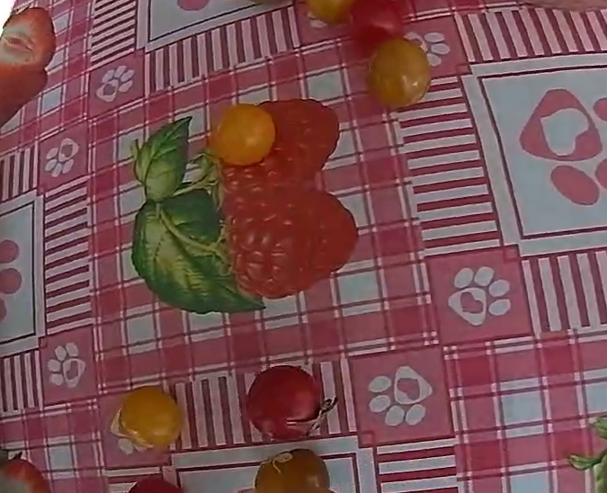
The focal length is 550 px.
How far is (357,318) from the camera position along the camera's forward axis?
17.5 cm

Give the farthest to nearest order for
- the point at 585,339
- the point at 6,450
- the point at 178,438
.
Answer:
the point at 6,450
the point at 178,438
the point at 585,339

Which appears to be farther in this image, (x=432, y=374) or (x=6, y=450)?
(x=6, y=450)

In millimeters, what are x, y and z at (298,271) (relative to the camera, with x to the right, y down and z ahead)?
(-2, 8, 185)

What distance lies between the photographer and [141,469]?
0.599ft

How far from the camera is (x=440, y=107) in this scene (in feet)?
0.612

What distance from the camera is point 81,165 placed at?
226 millimetres

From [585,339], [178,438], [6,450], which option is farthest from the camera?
[6,450]

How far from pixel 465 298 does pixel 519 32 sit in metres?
0.105

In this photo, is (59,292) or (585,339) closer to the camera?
(585,339)

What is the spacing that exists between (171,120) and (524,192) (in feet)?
0.446

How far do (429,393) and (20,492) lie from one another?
0.570 ft

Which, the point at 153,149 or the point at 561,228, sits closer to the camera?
the point at 561,228

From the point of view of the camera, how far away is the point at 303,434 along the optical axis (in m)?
0.160

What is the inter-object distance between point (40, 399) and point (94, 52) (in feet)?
0.533

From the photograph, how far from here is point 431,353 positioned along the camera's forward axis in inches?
6.51

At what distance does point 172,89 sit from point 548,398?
7.21 inches

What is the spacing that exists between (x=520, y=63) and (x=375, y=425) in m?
0.138

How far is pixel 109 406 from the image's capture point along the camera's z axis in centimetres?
19.3

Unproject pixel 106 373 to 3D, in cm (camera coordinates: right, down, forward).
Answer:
(-7.5, 4.6, 19.6)

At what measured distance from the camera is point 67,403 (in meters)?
0.199

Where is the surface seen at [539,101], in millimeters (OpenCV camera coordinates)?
(80, -55, 178)

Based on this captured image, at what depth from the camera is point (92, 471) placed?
18.8 cm
